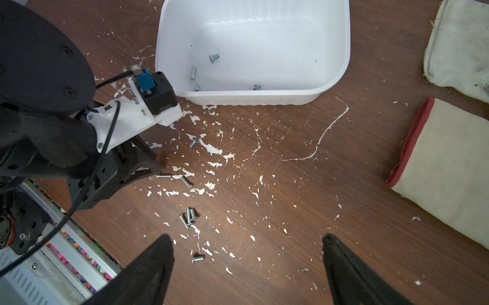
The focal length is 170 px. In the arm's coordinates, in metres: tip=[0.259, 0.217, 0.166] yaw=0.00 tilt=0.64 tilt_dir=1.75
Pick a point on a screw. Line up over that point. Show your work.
Screw: at (196, 258)
Going straight down, the gripper lands at: (261, 204)
Error right in the picture ≈ -0.096 m
Error up in the picture ≈ -0.075 m
Picture right, in the arm's axes = (cos(yaw), sin(yaw)) = (cos(0.00), sin(0.00)) = (1.000, 0.000)
Picture up, in the arm's axes = (-sin(yaw), cos(yaw)) = (0.000, 1.000)
Move = error right × picture right + error up × picture up = -0.096 × (1.000, 0.000) + (-0.075) × (0.000, 1.000) = (-0.096, -0.075) m
New position = tip + move = (0.259, 0.217) + (-0.096, -0.075) = (0.163, 0.142) m
Length of the move = √((-0.096)² + (-0.075)²) = 0.122 m
Lined up already (within 0.02 m)? 0.122 ≥ 0.02, so no
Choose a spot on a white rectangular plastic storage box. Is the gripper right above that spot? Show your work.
White rectangular plastic storage box: at (281, 42)
Going straight down, the gripper lands at: (261, 204)
Error right in the picture ≈ 0.034 m
Error up in the picture ≈ 0.235 m
Picture right, in the arm's axes = (cos(yaw), sin(yaw)) = (cos(0.00), sin(0.00)) = (1.000, 0.000)
Picture up, in the arm's axes = (-sin(yaw), cos(yaw)) = (0.000, 1.000)
Move = error right × picture right + error up × picture up = 0.034 × (1.000, 0.000) + 0.235 × (0.000, 1.000) = (0.034, 0.235) m
New position = tip + move = (0.259, 0.217) + (0.034, 0.235) = (0.293, 0.452) m
Length of the move = √(0.034² + 0.235²) = 0.237 m
Lined up (within 0.02 m)? 0.237 ≥ 0.02, so no
